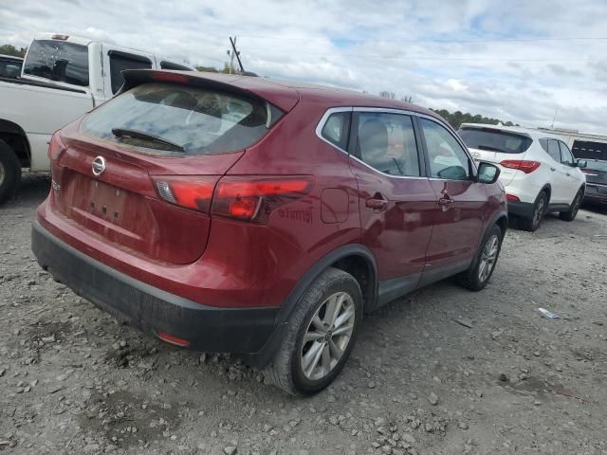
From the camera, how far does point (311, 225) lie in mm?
2582

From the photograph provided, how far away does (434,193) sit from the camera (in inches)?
148

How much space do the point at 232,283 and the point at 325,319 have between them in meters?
0.77

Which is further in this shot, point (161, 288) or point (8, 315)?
point (8, 315)

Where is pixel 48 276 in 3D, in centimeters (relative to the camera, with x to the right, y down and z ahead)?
(-205, 39, 412)

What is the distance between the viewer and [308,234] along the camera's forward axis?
8.44 ft

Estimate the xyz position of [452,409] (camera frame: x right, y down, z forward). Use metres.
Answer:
(0.90, 1.10, 3.08)

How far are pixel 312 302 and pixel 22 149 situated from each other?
4.94 m

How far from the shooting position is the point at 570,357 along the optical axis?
13.3 ft

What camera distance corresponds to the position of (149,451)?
2387 millimetres

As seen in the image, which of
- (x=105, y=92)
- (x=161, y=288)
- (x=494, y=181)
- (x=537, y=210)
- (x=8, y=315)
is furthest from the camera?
(x=537, y=210)

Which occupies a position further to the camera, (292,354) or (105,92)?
(105,92)

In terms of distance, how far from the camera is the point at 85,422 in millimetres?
2518

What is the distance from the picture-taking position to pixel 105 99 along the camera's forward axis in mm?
6613

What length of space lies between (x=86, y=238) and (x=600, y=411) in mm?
3301

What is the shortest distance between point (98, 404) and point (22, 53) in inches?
949

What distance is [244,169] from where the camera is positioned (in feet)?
7.67

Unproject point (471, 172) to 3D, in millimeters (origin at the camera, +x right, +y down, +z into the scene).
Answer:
(1498, -485, 4547)

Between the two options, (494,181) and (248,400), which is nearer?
(248,400)

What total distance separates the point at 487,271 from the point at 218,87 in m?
3.74

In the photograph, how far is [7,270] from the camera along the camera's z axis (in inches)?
164

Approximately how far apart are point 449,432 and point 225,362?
138 centimetres

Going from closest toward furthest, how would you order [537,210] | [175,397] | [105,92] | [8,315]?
[175,397] < [8,315] < [105,92] < [537,210]
